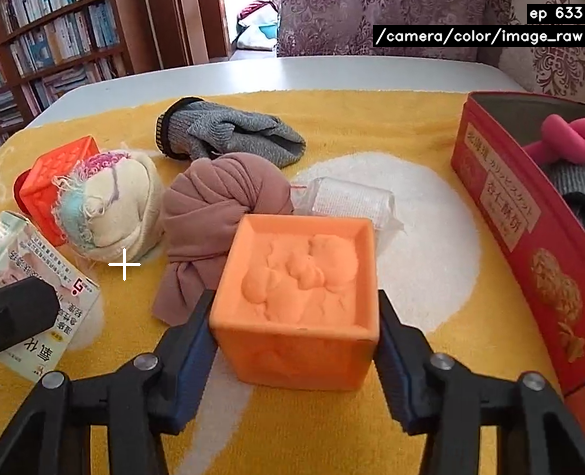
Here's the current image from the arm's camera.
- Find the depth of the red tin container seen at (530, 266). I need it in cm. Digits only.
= 14.5
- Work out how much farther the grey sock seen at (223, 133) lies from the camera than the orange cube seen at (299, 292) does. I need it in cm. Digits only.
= 8.4
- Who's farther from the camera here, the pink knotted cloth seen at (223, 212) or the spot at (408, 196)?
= spot at (408, 196)
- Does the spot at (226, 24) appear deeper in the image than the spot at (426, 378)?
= Yes
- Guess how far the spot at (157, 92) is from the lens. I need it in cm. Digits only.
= 39.2
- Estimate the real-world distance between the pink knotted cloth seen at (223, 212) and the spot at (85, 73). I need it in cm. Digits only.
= 153.1
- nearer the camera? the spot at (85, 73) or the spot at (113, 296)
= spot at (113, 296)
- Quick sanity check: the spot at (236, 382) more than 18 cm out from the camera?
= No
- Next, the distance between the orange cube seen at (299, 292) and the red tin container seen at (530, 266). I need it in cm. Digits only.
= 13.2
